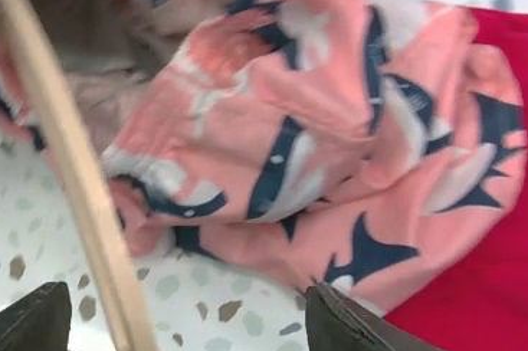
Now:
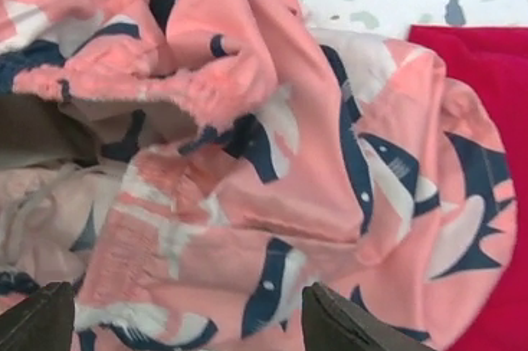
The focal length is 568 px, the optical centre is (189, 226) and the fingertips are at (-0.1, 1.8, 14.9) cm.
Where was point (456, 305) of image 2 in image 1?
[453, 234]
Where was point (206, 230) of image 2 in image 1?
[231, 96]
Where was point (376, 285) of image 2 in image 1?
[380, 210]
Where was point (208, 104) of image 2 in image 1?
out of view
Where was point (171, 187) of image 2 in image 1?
[214, 70]
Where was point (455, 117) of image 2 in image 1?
[480, 78]
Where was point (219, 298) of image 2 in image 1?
[235, 173]
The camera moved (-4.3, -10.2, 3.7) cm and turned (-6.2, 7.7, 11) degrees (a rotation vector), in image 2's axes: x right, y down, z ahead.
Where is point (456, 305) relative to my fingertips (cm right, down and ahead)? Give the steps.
Same point in image 1: (453, 234)
Lens distortion: small
With the camera's turn undone = (453, 234) rotated by (6.2, -7.7, -11) degrees = (358, 132)
Parallax in y = 132 − 305 = -173 px
Pixels from centre = 132 − 226 = -94 px
Depth = (focal length × move down − pixels from centre × move ahead) ÷ parallax = (568 × (-10.2) − (-94) × 3.7) ÷ (-173) = (-5793.6 − (-347.8)) ÷ (-173) = -5445.8 ÷ (-173) = 31.5 cm
Right of the camera = (x − centre x) × depth ÷ focal length = (456 − 189) × 31.5 ÷ 568 = 14.8 cm
Down from the camera = (y − centre y) × depth ÷ focal length = (305 − 226) × 31.5 ÷ 568 = 4.4 cm
From the fingertips = (right, down, depth) − fingertips = (14.8, 4.4, 31.5) − (-0.1, 1.8, 14.9) = (14.9, 2.6, 16.6) cm
Would closing now pinch that exact spot? no
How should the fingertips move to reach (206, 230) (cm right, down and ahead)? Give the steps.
Same point in image 1: (231, 96)
Lens distortion: small
With the camera's turn undone = (231, 96) rotated by (6.2, -7.7, -11) degrees = (123, 31)
Parallax in y = 31 − 230 = -199 px
Pixels from centre = 31 − 226 = -195 px
Depth = (focal length × move down − pixels from centre × move ahead) ÷ parallax = (568 × (-10.2) − (-195) × 3.7) ÷ (-199) = (-5793.6 − (-721.5)) ÷ (-199) = -5072.1 ÷ (-199) = 25.5 cm
Right of the camera = (x − centre x) × depth ÷ focal length = (206 − 189) × 25.5 ÷ 568 = 0.8 cm
Down from the camera = (y − centre y) × depth ÷ focal length = (230 − 226) × 25.5 ÷ 568 = 0.2 cm
From the fingertips = (right, down, depth) − fingertips = (0.8, 0.2, 25.5) − (-0.1, 1.8, 14.9) = (0.9, -1.6, 10.6) cm
Would closing now pinch that exact spot? no
